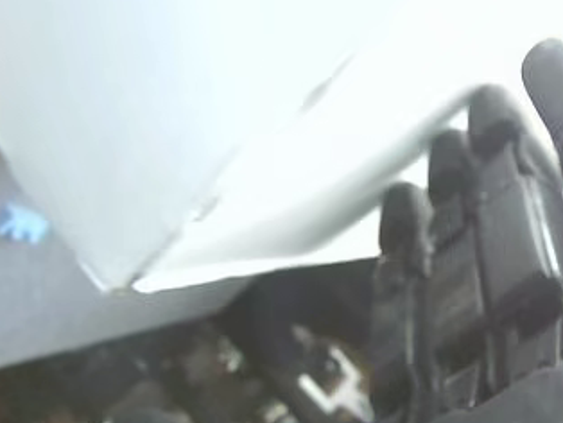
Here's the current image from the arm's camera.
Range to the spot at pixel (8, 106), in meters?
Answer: The depth is 0.124 m.
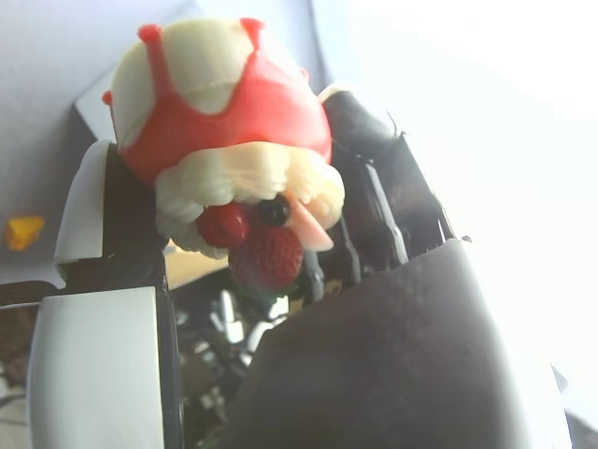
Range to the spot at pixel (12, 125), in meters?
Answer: The depth is 0.249 m.
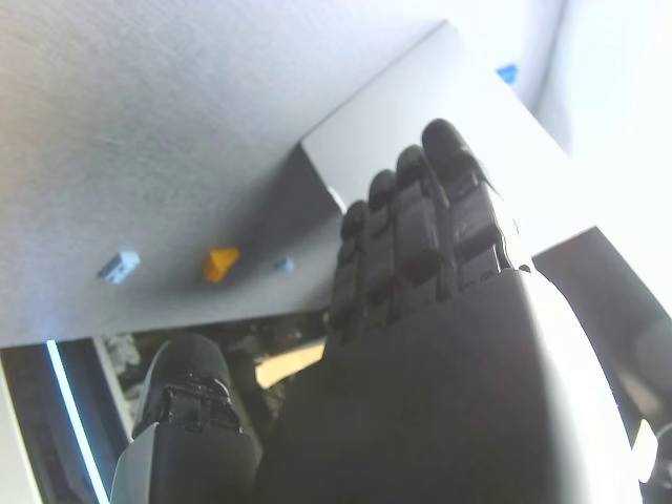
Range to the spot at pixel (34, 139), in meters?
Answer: The depth is 0.174 m.
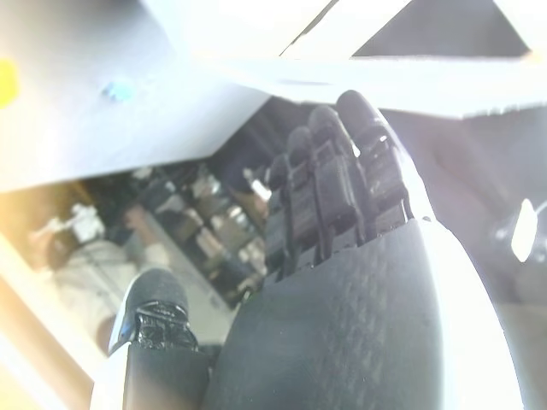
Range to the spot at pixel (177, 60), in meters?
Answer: The depth is 0.365 m.
